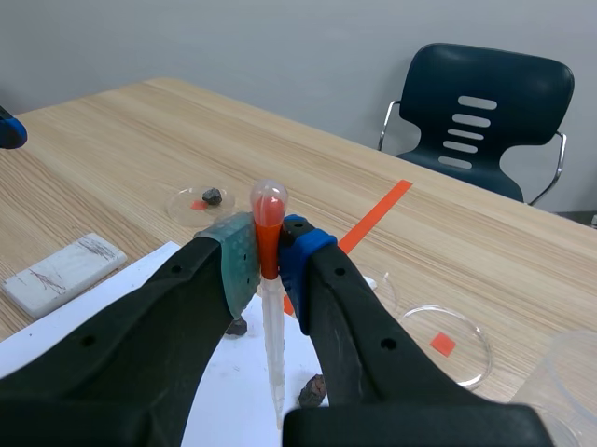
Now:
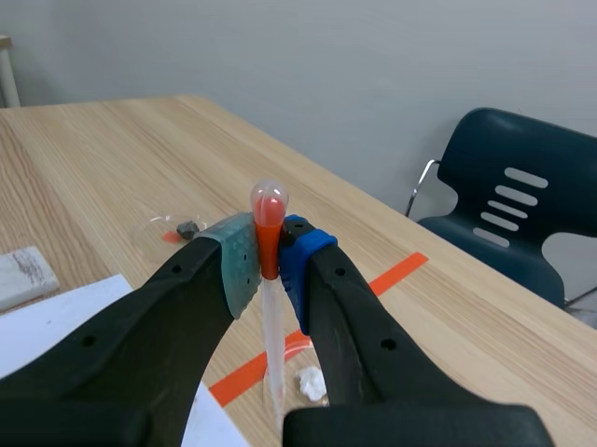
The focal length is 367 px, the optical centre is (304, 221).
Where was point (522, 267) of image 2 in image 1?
[486, 183]
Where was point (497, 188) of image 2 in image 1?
[454, 117]
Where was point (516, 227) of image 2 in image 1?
[475, 149]
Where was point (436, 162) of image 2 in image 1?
[396, 102]
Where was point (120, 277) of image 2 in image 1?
[172, 243]
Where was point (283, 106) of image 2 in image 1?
[244, 73]
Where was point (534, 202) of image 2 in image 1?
[488, 123]
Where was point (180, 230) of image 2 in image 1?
[206, 197]
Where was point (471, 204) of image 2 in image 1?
[433, 135]
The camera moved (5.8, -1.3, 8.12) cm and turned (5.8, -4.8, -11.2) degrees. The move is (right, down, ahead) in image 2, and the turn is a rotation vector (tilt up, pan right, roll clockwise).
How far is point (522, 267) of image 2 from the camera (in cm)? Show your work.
Same point in image 1: (486, 183)
Lens distortion: small
Corrected for the turn = (486, 183) rotated by (-5.8, 4.8, 11.2) degrees = (526, 260)
Shift in y = 260 - 267 = -7 px, too small to triangulate
Depth by eye ≈ 101.5 cm
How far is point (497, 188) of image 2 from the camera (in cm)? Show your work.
Same point in image 1: (454, 117)
Lens distortion: small
Corrected for the turn = (454, 117) rotated by (-5.8, 4.8, 11.2) degrees = (502, 187)
Shift in x = 502 - 497 = 5 px, too small to triangulate
Depth by eye ≈ 101.7 cm
